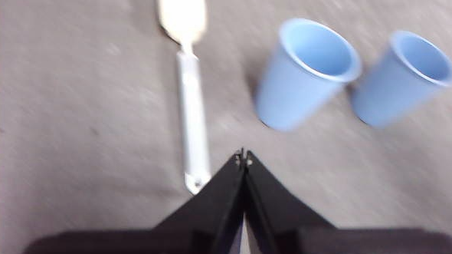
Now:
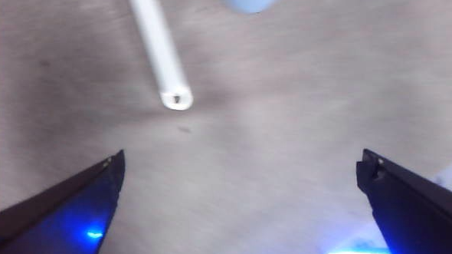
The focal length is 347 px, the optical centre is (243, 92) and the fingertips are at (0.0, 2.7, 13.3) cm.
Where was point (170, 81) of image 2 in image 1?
[196, 167]
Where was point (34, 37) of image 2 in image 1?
[95, 110]
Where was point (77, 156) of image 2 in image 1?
[94, 215]
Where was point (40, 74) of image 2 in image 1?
[89, 139]
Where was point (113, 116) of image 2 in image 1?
[138, 187]
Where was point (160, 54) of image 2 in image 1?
[194, 142]
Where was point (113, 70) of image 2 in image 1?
[149, 149]
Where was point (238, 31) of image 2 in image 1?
[264, 141]
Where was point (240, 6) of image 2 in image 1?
[269, 123]
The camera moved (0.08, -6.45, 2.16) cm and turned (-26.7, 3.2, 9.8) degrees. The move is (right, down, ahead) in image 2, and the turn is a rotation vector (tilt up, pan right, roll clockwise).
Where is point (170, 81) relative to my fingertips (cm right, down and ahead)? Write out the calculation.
In image 1: (196, 167)
Lens distortion: small
Without the rotation = (196, 167) rotated by (26.7, -3.2, -9.8) degrees = (175, 12)
Disparity in y = 12 - 81 = -69 px
Pixels from centre = 12 - 92 = -80 px
Depth = (focal length · move down - pixels from centre · move ahead) / disparity = (347 · (-6.45) - (-80) · 2.16) / (-69) = (-2238.15 - (-172.8)) / (-69) = -2065.35 / (-69) = 29.9 cm
Right of the camera = (x - centre x) · depth / focal length = (170 - 243) · 29.9 / 347 = -6.3 cm
Down from the camera = (y - centre y) · depth / focal length = (81 - 92) · 29.9 / 347 = -0.9 cm
From the fingertips = (right, down, depth) - fingertips = (-6.3, -0.9, 29.9) - (0.0, 2.7, 13.3) = (-6.3, -3.6, 16.6) cm
Between the fingers? no
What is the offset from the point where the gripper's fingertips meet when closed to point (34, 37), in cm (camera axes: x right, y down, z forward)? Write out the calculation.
In image 1: (95, 110)
Lens distortion: small
Without the rotation = (95, 110) rotated by (26.7, -3.2, -9.8) degrees = (50, -31)
Disparity in y = -31 - 37 = -68 px
Pixels from centre = -31 - 92 = -123 px
Depth = (focal length · move down - pixels from centre · move ahead) / disparity = (347 · (-6.45) - (-123) · 2.16) / (-68) = (-2238.15 - (-265.68)) / (-68) = -1972.47 / (-68) = 29.0 cm
Right of the camera ≈ -17.3 cm
Down from the camera ≈ -4.6 cm
From the fingertips = (right, down, depth) - fingertips = (-17.3, -4.6, 29.0) - (0.0, 2.7, 13.3) = (-17.3, -7.3, 15.7) cm
Between the fingers? no
